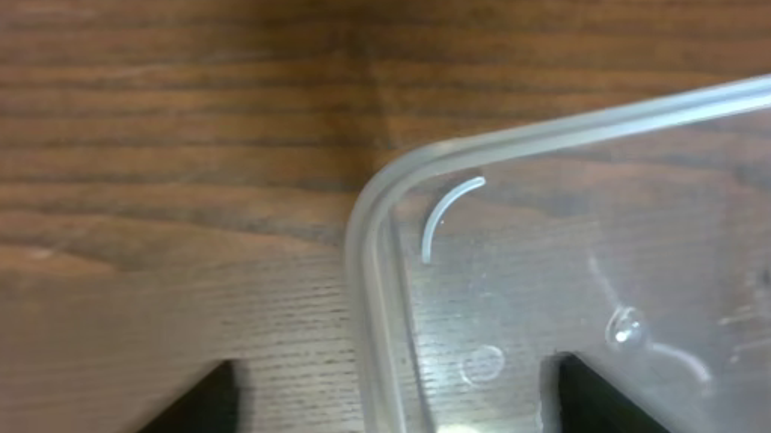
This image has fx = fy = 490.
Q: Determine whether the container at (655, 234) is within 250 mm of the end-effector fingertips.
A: Yes
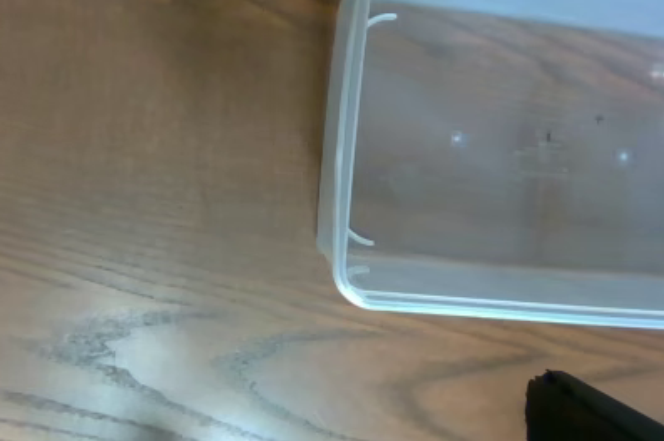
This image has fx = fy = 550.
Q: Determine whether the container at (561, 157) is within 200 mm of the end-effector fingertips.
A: No
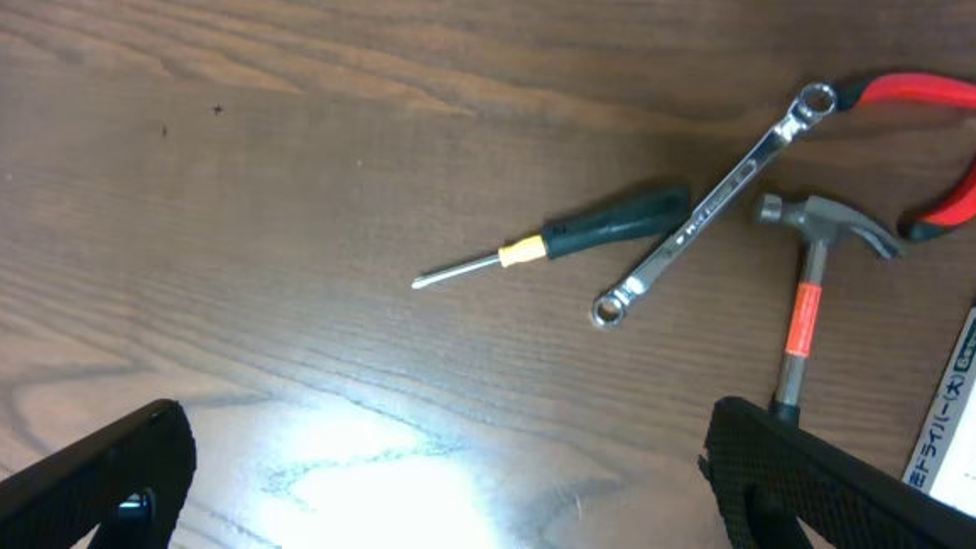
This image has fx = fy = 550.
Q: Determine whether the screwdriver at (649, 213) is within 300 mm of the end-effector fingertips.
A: Yes
